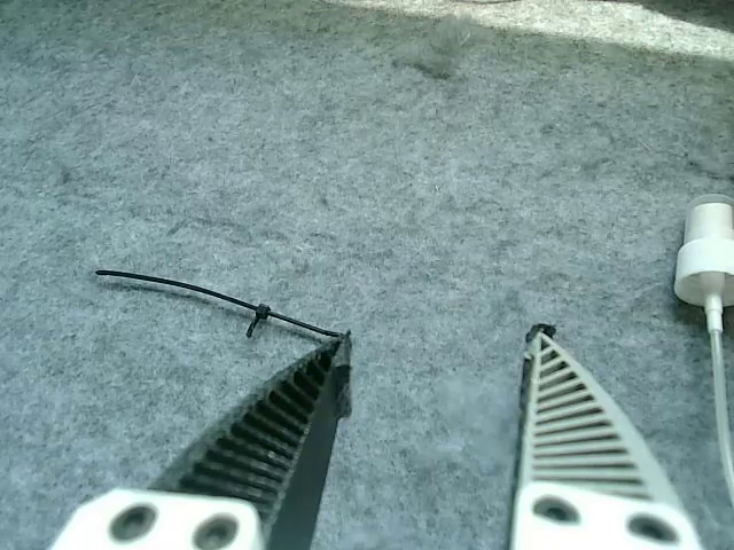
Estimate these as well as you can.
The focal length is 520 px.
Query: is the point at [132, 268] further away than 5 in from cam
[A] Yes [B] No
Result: A
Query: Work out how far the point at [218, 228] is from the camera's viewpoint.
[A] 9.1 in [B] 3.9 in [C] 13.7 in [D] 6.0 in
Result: A
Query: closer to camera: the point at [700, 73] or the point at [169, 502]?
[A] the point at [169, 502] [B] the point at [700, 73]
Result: A
